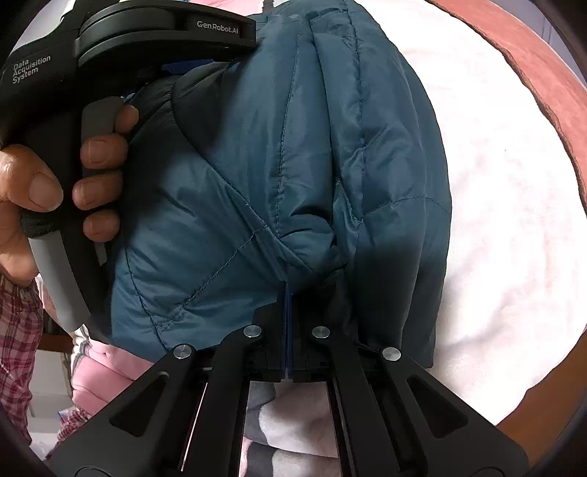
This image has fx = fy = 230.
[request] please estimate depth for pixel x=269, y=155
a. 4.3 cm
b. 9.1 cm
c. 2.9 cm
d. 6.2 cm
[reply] b.
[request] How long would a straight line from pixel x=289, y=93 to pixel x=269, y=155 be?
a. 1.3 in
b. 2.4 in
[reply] a.
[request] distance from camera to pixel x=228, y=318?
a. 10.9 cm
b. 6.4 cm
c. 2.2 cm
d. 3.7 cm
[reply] a.
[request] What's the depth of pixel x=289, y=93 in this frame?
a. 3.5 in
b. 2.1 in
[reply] a.
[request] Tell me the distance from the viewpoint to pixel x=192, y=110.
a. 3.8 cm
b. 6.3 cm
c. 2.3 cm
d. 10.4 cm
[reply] d.
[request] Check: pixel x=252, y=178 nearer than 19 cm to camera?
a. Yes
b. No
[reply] a.
